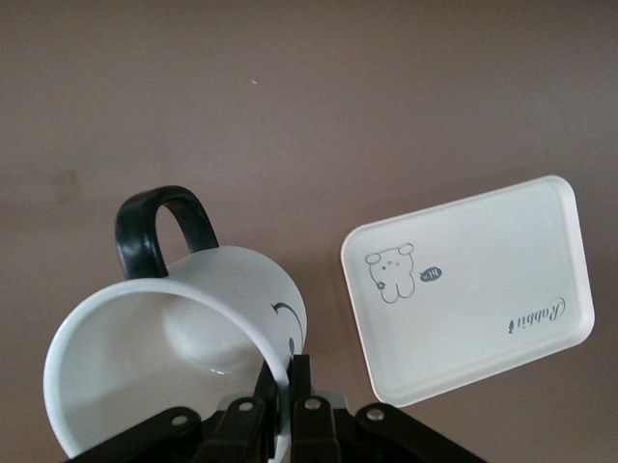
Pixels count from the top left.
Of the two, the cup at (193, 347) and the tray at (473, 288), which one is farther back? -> Measured from the camera, the farther of the cup at (193, 347) and the tray at (473, 288) is the tray.
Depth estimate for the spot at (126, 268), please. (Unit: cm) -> By my estimate, the spot at (126, 268) is 13.1 cm from the camera.
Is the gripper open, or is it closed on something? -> The gripper is closed on the rim of the mug.
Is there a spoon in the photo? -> No, there is no spoon in the photo.
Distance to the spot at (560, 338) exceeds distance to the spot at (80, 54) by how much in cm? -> Relative to the spot at (80, 54), the spot at (560, 338) is further back by 11.9 cm.
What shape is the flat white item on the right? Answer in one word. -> Rectangular
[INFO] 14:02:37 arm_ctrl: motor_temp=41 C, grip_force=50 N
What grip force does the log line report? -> 50 N
